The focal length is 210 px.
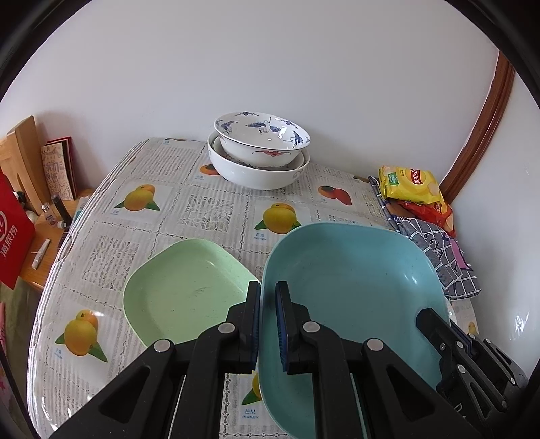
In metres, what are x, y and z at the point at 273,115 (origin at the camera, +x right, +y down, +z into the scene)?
(0.016, -0.262, 0.404)

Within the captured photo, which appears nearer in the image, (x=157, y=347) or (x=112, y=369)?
(x=157, y=347)

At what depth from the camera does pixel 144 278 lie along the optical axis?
0.208 m

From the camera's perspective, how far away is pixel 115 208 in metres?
0.283

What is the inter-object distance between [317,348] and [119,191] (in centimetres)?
39.4

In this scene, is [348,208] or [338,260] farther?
[348,208]

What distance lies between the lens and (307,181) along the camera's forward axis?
1.440ft

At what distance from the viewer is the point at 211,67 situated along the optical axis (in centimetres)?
33.2

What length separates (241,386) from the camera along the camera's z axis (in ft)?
0.589

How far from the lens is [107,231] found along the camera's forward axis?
0.830 ft

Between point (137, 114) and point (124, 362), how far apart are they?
52.8cm

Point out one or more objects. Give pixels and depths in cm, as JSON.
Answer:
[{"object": "large teal squarish plastic plate", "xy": [351, 287], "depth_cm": 14.5}, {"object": "smaller pale green plastic plate", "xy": [182, 290], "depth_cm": 22.7}, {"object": "stacked porcelain bowls", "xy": [260, 155], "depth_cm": 31.1}, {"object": "fruit-print tablecloth", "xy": [209, 213], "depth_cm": 32.0}]

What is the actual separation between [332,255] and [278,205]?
0.710 ft

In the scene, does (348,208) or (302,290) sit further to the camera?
(348,208)

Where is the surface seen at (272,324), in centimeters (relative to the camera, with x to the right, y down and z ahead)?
(0.4, 5.2, 11.4)

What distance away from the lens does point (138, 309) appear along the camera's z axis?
0.623 ft

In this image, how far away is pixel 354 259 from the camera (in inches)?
5.98

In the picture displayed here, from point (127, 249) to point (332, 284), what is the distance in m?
0.266
